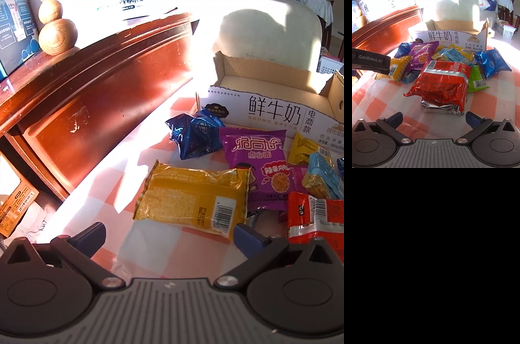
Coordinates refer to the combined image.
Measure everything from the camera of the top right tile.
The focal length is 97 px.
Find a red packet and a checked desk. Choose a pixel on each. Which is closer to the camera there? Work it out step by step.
Red packet: pixel (442, 82), depth ≈ 15.0 cm
Checked desk: pixel (505, 103), depth ≈ 17.8 cm
Depths: 15.0 < 17.8
Closer to the camera: red packet
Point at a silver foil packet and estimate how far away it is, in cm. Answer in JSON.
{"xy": [441, 107], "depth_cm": 15.2}
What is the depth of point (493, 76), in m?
0.223
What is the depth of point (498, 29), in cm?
107.5
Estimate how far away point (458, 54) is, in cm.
22.0
